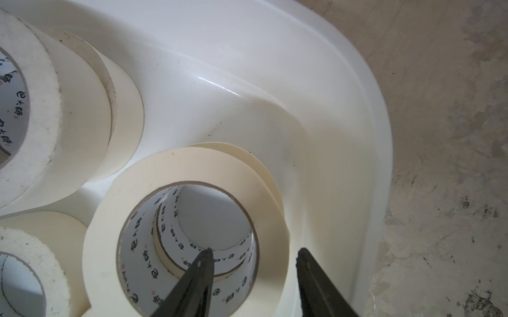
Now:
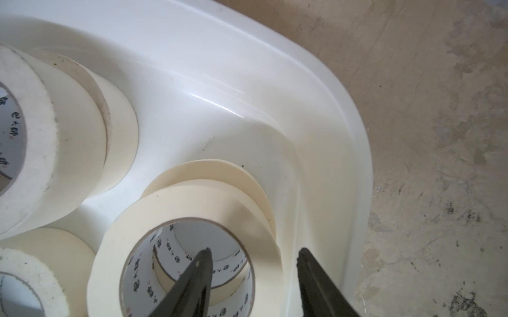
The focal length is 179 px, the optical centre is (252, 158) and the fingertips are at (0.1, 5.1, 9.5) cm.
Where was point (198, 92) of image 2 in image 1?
[205, 75]
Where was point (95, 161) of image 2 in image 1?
[99, 140]
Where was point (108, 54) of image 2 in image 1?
[115, 34]
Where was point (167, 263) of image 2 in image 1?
[171, 249]
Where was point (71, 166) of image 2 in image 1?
[75, 141]
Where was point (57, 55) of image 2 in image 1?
[63, 32]
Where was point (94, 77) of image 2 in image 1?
[100, 55]
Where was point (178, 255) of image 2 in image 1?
[182, 242]
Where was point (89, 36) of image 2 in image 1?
[96, 14]
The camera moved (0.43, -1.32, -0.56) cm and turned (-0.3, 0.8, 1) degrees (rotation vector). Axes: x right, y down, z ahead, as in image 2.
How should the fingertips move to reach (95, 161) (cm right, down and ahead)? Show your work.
Match in image 1: (99, 140)
Lens distortion: small
Corrected for the turn = (99, 140) rotated by (0.3, -0.8, -1) degrees = (94, 142)
Disparity in y = 142 − 161 = -19 px
Pixels from centre = 142 − 158 = -16 px
Depth = (focal length × move down − pixels from centre × move ahead) ÷ disparity = (179 × (-1.32) − (-16) × (-0.56)) ÷ (-19) = (-236.28 − 8.96) ÷ (-19) = -245.24 ÷ (-19) = 12.9 cm
Right of the camera = (x − centre x) × depth ÷ focal length = (95 − 252) × 12.9 ÷ 179 = -11.3 cm
Down from the camera = (y − centre y) × depth ÷ focal length = (161 − 158) × 12.9 ÷ 179 = 0.2 cm
From the fingertips = (right, down, depth) − fingertips = (-11.3, 0.2, 12.9) − (0.1, 5.1, 9.5) = (-11.4, -4.9, 3.4) cm
Between the fingers? no
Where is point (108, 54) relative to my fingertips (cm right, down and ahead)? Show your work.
Match in image 1: (115, 34)
Lens distortion: small
Corrected for the turn = (115, 34) rotated by (0.3, -0.8, -1) degrees = (108, 34)
Disparity in y = 34 − 54 = -20 px
Pixels from centre = 34 − 158 = -124 px
Depth = (focal length × move down − pixels from centre × move ahead) ÷ disparity = (179 × (-1.32) − (-124) × (-0.56)) ÷ (-20) = (-236.28 − 69.44) ÷ (-20) = -305.72 ÷ (-20) = 15.3 cm
Right of the camera ≈ -12.4 cm
Down from the camera ≈ -8.4 cm
From the fingertips = (right, down, depth) − fingertips = (-12.4, -8.4, 15.3) − (0.1, 5.1, 9.5) = (-12.5, -13.5, 5.8) cm
Between the fingers? no
